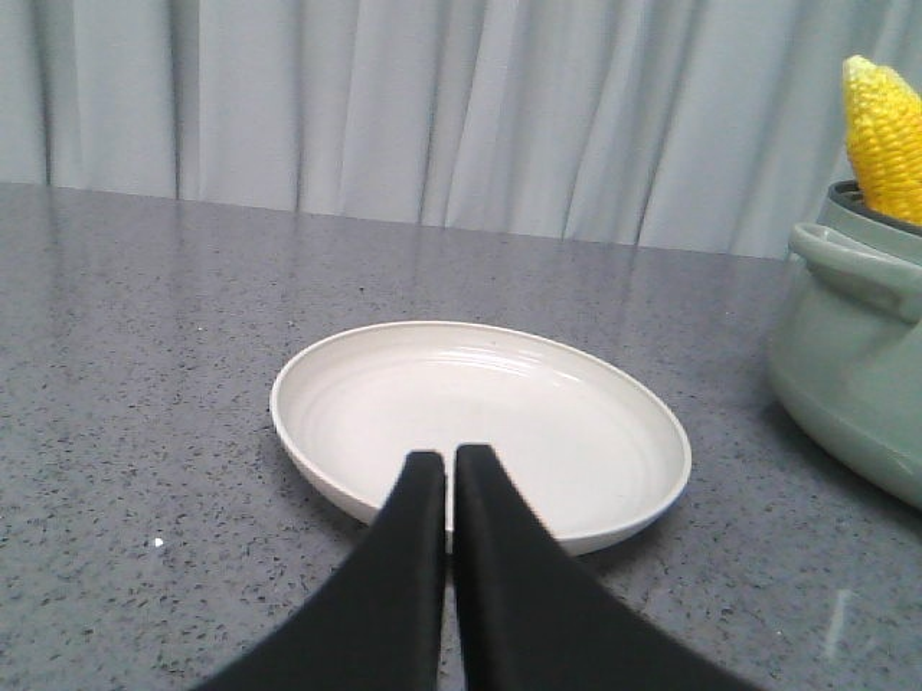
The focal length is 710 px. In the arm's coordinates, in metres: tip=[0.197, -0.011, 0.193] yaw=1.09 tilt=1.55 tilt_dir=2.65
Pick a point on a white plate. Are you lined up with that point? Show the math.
White plate: pixel (576, 431)
Going straight down, the gripper lands: below the picture
Gap right in the picture ~ 0.087 m
Gap up in the picture ~ 0.219 m
Picture right, in the arm's axes = (cos(yaw), sin(yaw)) = (cos(1.09), sin(1.09)) = (0.462, 0.887)
Picture up, in the arm's axes = (-sin(yaw), cos(yaw)) = (-0.887, 0.462)
Move = gap right * picture right + gap up * picture up = 0.087 * (0.462, 0.887) + 0.219 * (-0.887, 0.462) = (-0.154, 0.178) m
Goal = tip + move = (0.197, -0.011) + (-0.154, 0.178) = (0.043, 0.167) m
Distance to move = sqrt((-0.154)**2 + 0.178**2) = 0.235 m
Lined up (within 0.02 m)? 0.235 >= 0.02, so no
